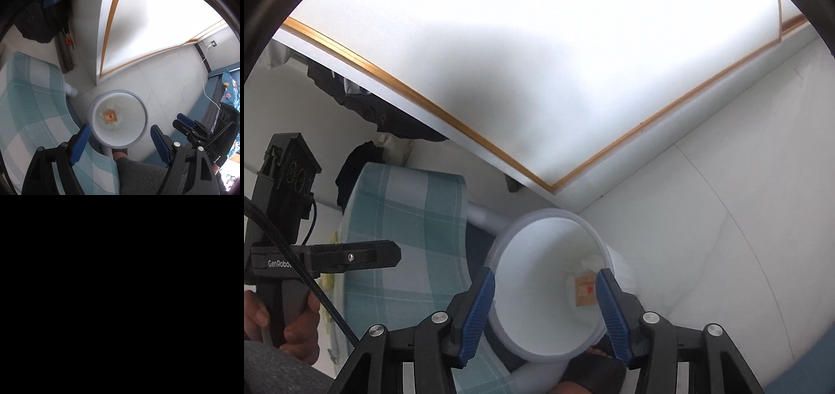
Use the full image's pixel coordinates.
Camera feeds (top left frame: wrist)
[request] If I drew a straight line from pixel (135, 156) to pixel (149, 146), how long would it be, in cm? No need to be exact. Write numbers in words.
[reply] Twelve centimetres.
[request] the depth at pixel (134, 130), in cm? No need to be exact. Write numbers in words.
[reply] Thirty-five centimetres.
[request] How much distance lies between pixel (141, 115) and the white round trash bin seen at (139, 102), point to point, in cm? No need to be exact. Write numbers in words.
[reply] Five centimetres.
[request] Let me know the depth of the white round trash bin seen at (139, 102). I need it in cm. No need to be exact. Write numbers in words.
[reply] Thirty-one centimetres.
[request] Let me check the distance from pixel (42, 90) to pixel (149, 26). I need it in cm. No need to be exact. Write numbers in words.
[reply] Thirty centimetres.
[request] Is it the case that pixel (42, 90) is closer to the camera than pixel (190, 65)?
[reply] Yes.
